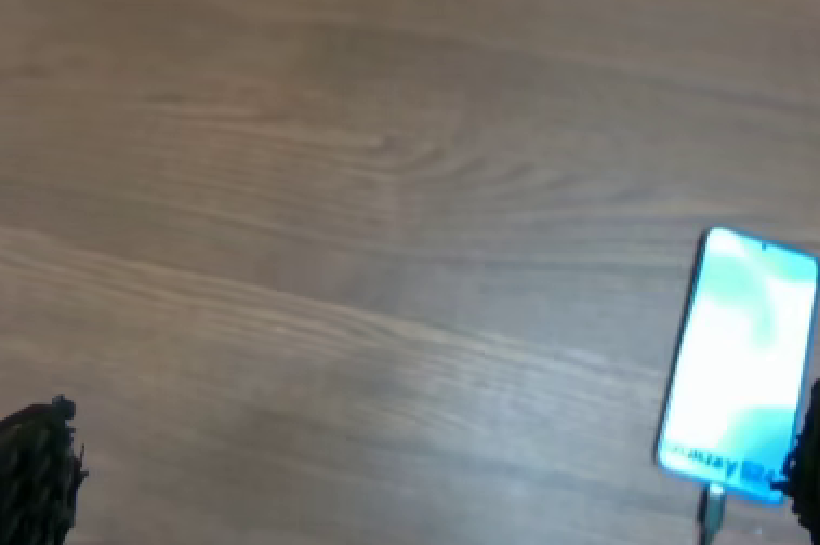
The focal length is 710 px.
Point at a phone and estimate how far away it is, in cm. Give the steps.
Pixel: (725, 442)
Edge pixels: (717, 482), (765, 240)
Span in pixels = √((765 − 717)² + (482 − 240)²) = 247 px
True span ≈ 15.4 cm
Distance = focal length × true span ÷ span in pixels = 710 × 15.4 ÷ 247 = 44.3 cm
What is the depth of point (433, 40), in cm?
52.1
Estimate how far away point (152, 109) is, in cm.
49.9
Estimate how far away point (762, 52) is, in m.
0.519
